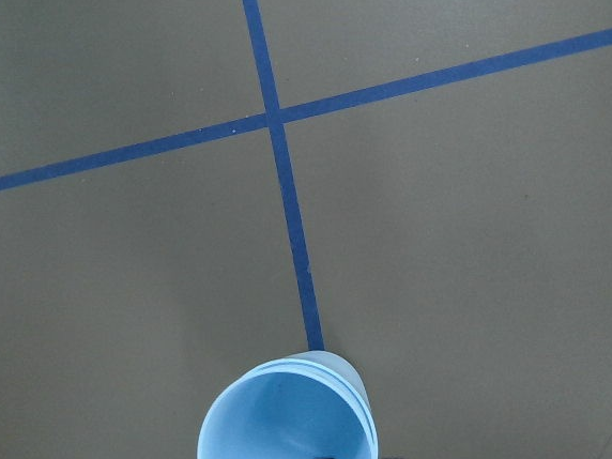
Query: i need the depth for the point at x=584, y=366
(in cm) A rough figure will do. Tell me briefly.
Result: Somewhere near 29 cm.
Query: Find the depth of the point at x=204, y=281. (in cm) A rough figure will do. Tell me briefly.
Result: 33 cm.
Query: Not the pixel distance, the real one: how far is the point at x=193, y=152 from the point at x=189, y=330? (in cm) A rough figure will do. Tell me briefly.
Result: About 12 cm, straight-line.
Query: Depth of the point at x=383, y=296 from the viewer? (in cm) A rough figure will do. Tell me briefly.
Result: It's about 31 cm away.
